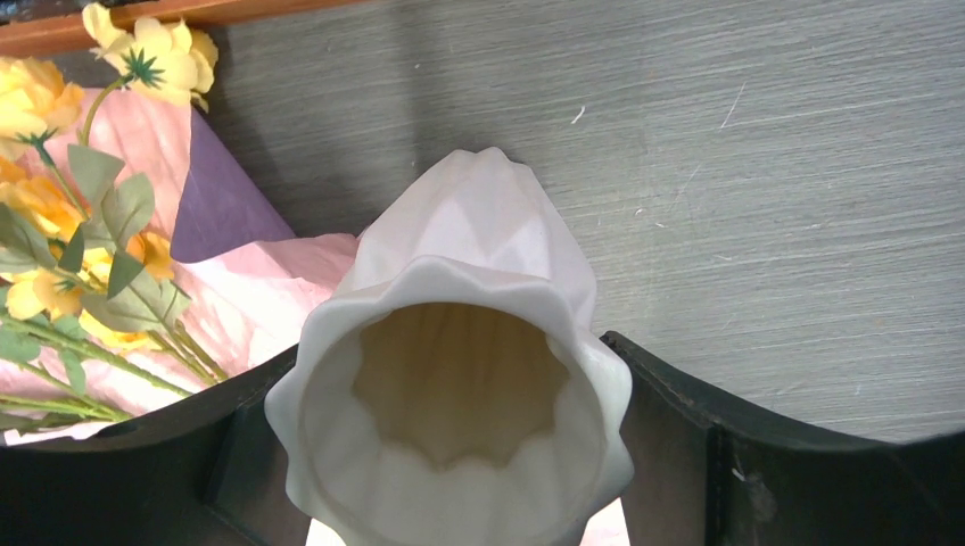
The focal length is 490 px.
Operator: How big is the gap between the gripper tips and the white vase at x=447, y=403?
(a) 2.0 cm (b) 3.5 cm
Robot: a
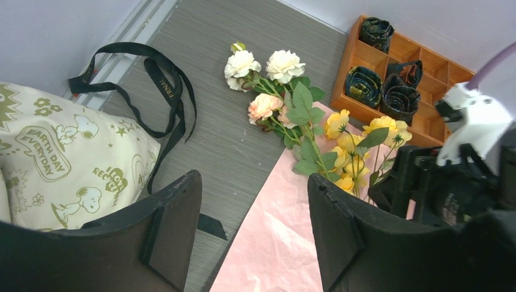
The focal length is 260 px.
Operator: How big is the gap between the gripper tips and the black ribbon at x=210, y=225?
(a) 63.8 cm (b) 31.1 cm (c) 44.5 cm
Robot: b
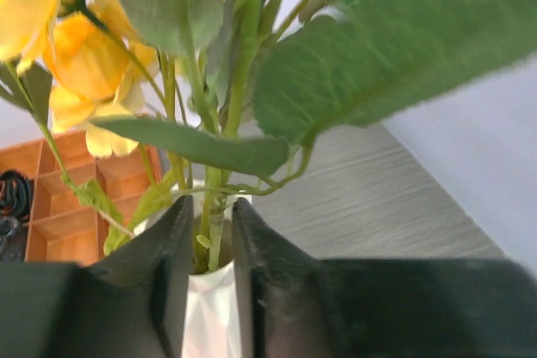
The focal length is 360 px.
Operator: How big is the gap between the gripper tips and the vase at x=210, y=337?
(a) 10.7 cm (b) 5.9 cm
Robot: a
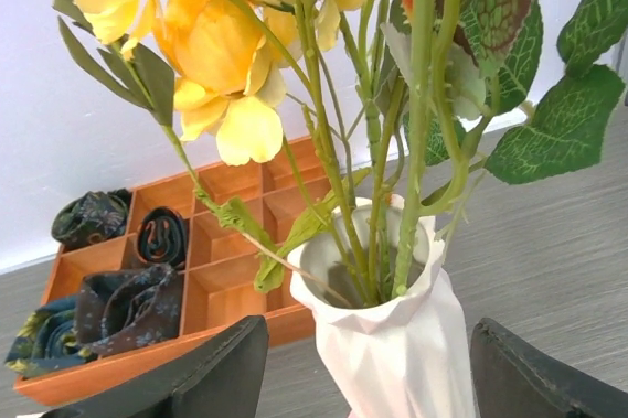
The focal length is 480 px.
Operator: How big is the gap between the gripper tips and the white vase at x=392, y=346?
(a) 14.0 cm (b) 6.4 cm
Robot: b
